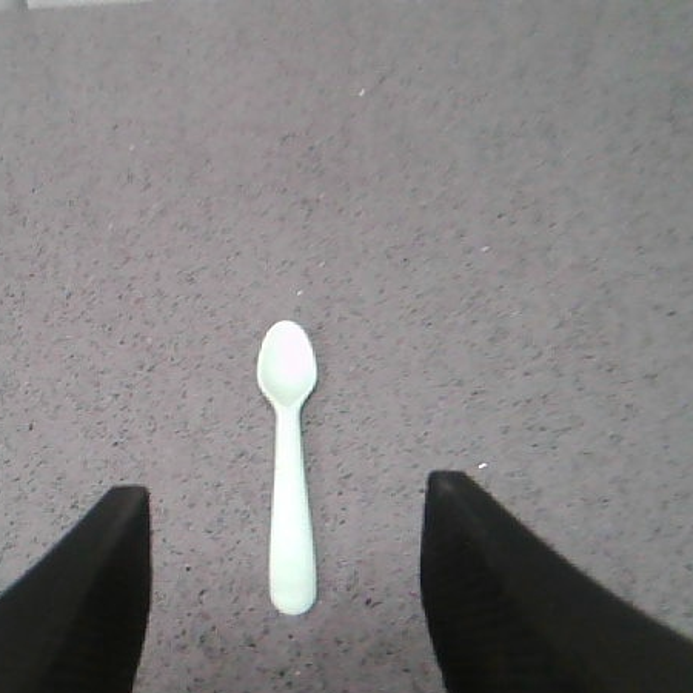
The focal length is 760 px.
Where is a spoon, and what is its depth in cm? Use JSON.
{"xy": [290, 462], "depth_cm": 38.3}
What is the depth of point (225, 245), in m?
0.48
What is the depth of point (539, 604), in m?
0.08
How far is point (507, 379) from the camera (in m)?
0.41
